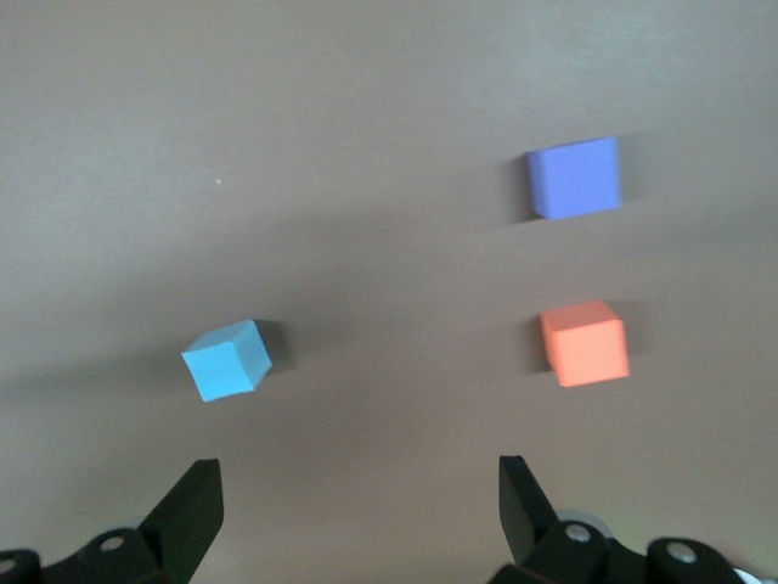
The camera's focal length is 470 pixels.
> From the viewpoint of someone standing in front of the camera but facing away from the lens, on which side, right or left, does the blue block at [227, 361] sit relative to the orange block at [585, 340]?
Left.
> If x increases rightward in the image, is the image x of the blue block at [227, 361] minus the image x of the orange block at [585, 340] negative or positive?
Negative.
